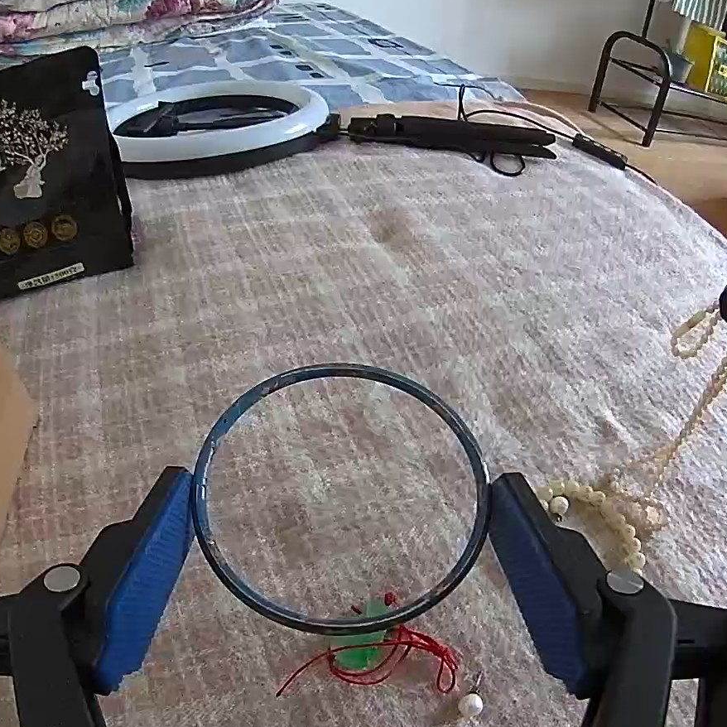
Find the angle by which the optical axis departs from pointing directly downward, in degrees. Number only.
43
